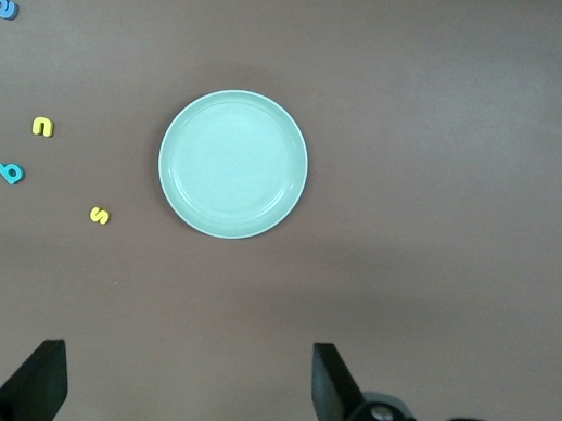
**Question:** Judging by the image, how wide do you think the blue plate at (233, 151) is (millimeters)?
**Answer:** roughly 198 millimeters

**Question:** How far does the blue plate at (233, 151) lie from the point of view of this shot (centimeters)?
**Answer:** roughly 57.5 centimeters

